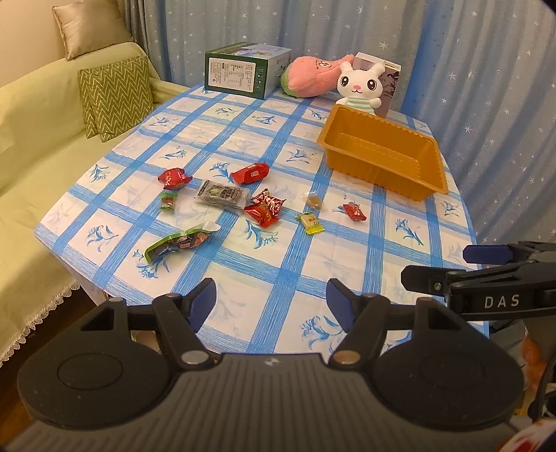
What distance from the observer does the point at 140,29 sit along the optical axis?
3.655ft

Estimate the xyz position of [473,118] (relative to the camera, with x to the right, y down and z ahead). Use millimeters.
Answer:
(715, -360, 654)

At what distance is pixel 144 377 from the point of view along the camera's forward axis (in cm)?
4.9

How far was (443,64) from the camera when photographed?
2.049ft

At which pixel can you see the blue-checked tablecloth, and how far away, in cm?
(278, 271), 34.6 cm

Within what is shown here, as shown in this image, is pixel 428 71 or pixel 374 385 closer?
pixel 374 385

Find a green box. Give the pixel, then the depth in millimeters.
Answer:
(247, 71), 655 millimeters

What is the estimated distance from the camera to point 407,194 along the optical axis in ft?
1.552

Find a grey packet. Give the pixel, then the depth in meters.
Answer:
(221,193), 0.405 meters

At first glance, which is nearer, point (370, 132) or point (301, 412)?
point (301, 412)

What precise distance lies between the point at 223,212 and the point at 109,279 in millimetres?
205

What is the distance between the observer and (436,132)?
0.781 metres

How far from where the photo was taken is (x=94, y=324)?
2.69 inches

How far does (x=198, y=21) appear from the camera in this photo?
1.011 metres

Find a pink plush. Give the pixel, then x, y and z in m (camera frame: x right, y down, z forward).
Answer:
(313,78), at (0.123, -0.416, 0.672)

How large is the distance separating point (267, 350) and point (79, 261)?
303 millimetres

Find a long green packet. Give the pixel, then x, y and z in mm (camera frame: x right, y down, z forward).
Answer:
(177, 242), at (-126, 29, 332)

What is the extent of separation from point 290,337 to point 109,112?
1313mm

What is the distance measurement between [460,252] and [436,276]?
35.5 centimetres

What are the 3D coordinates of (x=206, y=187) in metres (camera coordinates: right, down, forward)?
(-0.106, -0.053, 0.412)

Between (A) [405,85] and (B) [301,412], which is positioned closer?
(B) [301,412]

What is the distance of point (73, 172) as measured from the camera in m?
0.926
